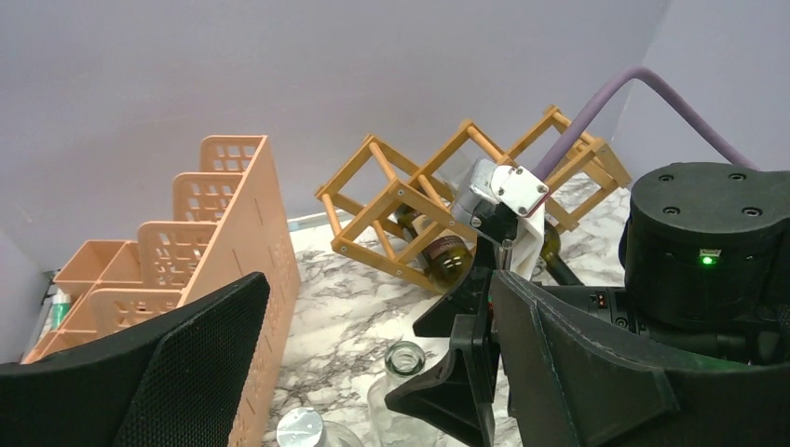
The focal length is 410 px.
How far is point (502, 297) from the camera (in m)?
0.137
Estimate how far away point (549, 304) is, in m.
0.106
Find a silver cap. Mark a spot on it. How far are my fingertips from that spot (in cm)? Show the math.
Where the fingertips would meet: at (378, 279), depth ≈ 14.9 cm
Silver cap: at (300, 427), depth ≈ 27.6 cm
Ahead = object depth - fingertip depth = 27.6 - 14.9 = 12.7 cm
Right of the fingertips ≈ -6.0 cm
Down from the fingertips ≈ 11.8 cm
Total distance = √(ahead² + right² + down²) = √(12.7² + (-6.0)² + 11.8²) = 18.3 cm
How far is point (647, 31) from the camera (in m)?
0.778
